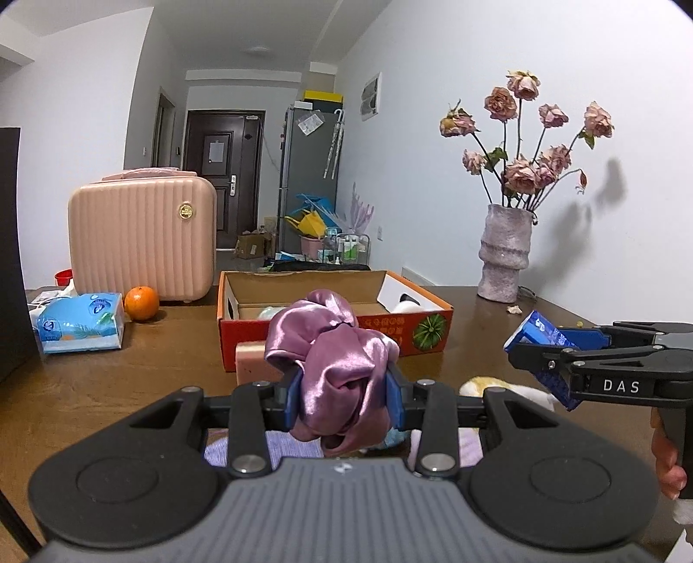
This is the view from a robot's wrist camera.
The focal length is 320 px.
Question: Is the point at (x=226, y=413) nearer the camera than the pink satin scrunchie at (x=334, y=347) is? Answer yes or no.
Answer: Yes

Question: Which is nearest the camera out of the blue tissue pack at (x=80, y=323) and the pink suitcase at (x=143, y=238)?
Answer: The blue tissue pack

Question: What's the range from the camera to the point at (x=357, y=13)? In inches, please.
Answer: Around 77.5in

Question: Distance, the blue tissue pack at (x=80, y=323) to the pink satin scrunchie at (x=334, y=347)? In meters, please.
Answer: Around 0.406m

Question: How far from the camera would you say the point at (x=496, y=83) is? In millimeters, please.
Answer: Around 932mm

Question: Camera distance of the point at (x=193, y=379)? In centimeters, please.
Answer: Around 34.2cm

